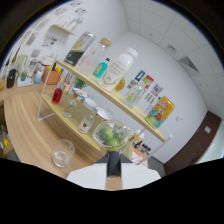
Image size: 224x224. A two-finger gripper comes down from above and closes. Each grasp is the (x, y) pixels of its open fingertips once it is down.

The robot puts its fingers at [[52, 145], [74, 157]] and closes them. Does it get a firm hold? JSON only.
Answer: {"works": true}

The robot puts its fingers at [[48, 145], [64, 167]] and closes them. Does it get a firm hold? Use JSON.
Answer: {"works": false, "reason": "slips"}

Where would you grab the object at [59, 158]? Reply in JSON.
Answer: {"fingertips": [[52, 145], [75, 156]]}

